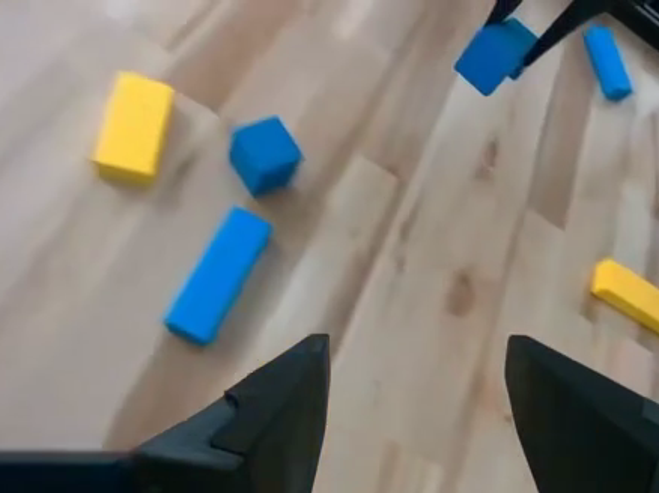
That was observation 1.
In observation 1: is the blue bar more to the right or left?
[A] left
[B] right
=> [A] left
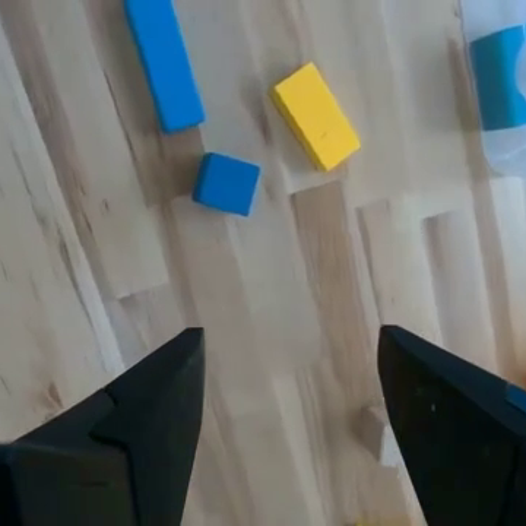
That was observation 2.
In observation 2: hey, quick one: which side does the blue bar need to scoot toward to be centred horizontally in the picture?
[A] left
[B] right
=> [B] right
